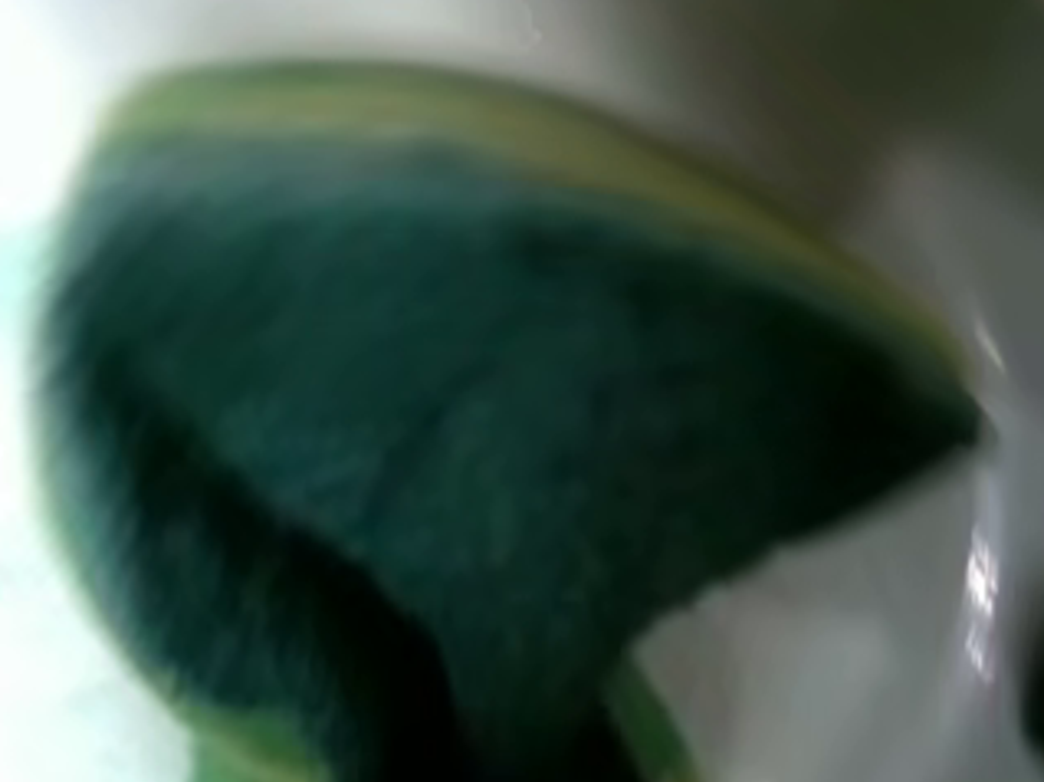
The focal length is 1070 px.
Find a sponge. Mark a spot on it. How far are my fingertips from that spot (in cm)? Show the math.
Where the fingertips would meet: pixel (509, 732), depth ≈ 9.5 cm
Sponge: pixel (366, 363), depth ≈ 11.2 cm
Ahead = object depth - fingertip depth = 11.2 - 9.5 = 1.7 cm
Right of the fingertips ≈ -1.5 cm
Down from the fingertips ≈ -3.3 cm
Distance = sqrt(ahead^2 + right^2 + down^2) = sqrt(1.7^2 + (-1.5)^2 + (-3.3)^2) = 4.0 cm
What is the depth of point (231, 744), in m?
0.114
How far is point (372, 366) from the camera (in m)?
0.112
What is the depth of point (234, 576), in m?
0.110
